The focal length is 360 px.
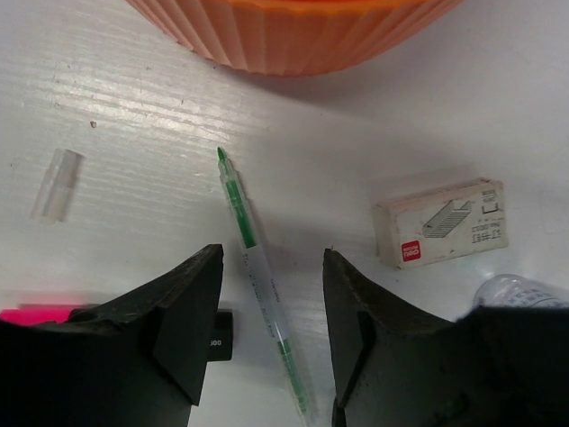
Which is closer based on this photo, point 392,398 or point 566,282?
point 392,398

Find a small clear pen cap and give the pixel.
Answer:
[58,184]

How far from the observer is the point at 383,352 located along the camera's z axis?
6.1 cm

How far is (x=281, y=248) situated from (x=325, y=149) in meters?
0.050

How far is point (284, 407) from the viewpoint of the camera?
18.2 cm

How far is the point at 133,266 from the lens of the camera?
16.5 cm

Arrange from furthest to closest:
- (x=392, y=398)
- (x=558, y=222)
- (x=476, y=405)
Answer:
(x=558, y=222) > (x=392, y=398) > (x=476, y=405)

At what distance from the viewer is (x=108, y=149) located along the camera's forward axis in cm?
15.6

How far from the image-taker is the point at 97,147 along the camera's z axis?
155 millimetres

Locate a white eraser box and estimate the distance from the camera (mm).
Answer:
(442, 233), 153 mm

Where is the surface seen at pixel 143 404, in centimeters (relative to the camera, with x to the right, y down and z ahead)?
(-2.9, 3.9, 7.2)

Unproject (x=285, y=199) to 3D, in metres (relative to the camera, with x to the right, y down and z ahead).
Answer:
(0.001, -0.006, 0.163)

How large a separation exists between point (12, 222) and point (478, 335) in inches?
7.44

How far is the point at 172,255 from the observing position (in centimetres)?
16.5

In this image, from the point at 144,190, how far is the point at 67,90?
0.172 ft

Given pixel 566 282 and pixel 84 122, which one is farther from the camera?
pixel 566 282

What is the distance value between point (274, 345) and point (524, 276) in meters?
0.131

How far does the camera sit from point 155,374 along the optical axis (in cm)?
7.4

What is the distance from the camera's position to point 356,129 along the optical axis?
16.0cm
